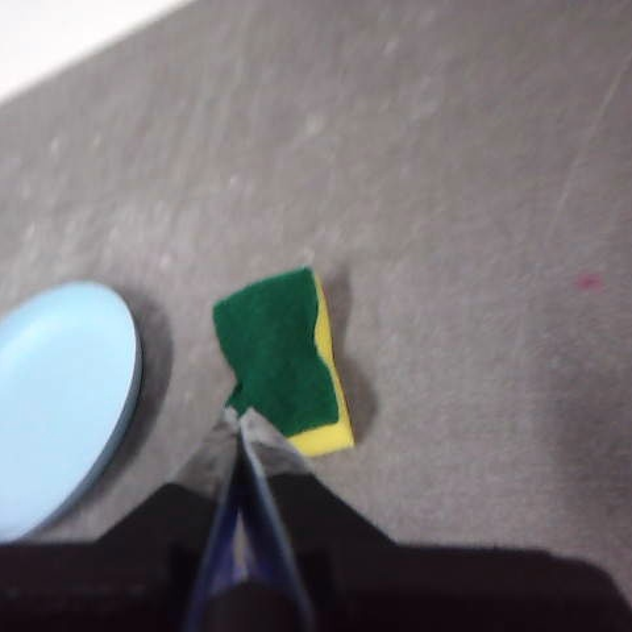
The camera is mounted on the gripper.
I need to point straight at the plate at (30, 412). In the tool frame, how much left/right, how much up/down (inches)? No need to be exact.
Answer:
left by 6in / down by 6in
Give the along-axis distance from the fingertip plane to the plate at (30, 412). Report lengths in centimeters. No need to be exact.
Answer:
27cm
